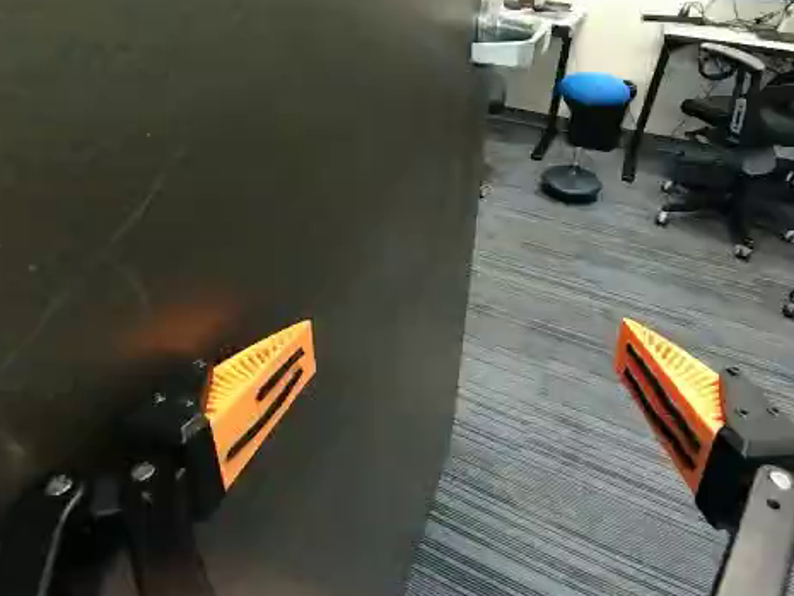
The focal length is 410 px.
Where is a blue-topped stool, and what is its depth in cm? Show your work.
Location: (596, 98)
Edges: (559, 198), (602, 74)
Span in the image = √((602 - 559)² + (198 - 74)²) = 131 px
Real span ≈ 60.0 cm
Depth = focal length × real span / span in the image = 410 × 60.0 / 131 = 187.8 cm
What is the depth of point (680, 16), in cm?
220.6
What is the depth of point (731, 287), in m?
1.63
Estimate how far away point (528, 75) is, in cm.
279.8
